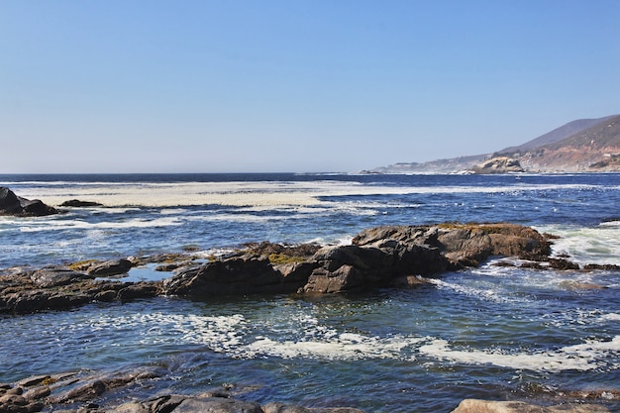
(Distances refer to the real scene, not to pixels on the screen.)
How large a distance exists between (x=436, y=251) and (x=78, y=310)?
19271 millimetres

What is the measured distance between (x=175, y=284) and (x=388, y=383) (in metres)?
13.9

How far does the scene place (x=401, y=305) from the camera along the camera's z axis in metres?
20.8

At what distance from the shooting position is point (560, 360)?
548 inches

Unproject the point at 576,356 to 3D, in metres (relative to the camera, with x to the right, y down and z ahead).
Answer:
(7.93, 4.44, 14.23)

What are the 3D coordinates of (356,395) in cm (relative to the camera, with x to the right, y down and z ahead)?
(115, 473, 1198)

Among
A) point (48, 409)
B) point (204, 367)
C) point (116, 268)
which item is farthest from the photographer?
point (116, 268)

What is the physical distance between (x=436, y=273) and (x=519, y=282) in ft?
15.1

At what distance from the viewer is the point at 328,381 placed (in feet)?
42.0

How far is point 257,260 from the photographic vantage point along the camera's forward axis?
24688mm

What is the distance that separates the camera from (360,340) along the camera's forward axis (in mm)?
16266

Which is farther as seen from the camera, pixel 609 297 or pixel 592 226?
pixel 592 226

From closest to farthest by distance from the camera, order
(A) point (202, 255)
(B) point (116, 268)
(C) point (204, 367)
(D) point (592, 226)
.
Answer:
(C) point (204, 367)
(B) point (116, 268)
(A) point (202, 255)
(D) point (592, 226)

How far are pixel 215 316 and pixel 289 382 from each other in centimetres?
775

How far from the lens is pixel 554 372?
13.0 metres

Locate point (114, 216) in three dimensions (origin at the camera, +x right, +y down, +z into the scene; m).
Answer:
(-24.86, 1.26, 60.91)

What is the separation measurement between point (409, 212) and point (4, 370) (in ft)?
175

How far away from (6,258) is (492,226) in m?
36.6

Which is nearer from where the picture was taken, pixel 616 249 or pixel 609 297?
pixel 609 297

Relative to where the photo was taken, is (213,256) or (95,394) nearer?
(95,394)

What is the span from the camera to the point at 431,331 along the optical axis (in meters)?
17.0

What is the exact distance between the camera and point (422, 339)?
16156mm

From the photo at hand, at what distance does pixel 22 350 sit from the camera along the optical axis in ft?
52.0
